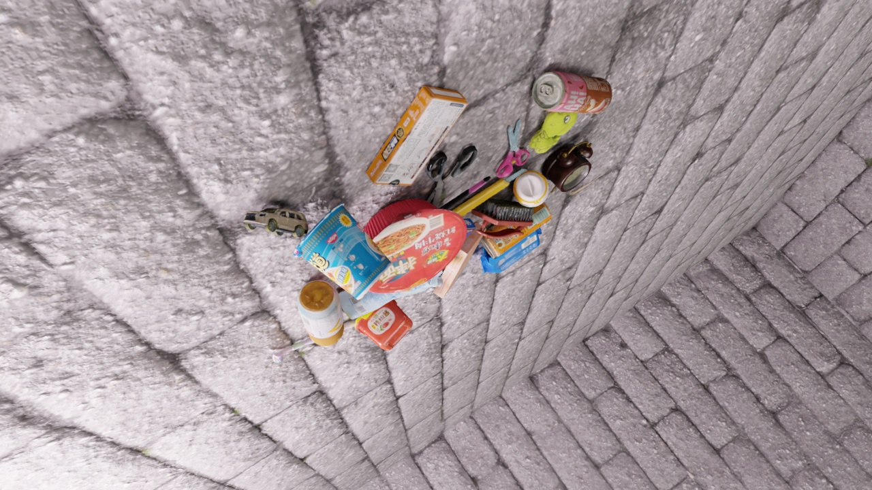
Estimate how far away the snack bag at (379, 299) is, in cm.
112.2
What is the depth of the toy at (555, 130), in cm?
104.4
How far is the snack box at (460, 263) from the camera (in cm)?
123.3
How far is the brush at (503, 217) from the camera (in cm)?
117.1
